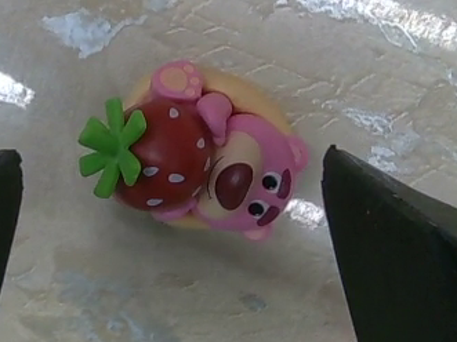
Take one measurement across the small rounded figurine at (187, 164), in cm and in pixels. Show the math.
Actual size ≈ 5.0 cm
Edges: (165, 221), (224, 73)
Apparent size = √((224 − 165)² + (221 − 73)²) = 159 px
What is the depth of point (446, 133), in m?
0.188
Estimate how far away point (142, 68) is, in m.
0.189
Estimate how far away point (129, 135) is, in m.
0.143
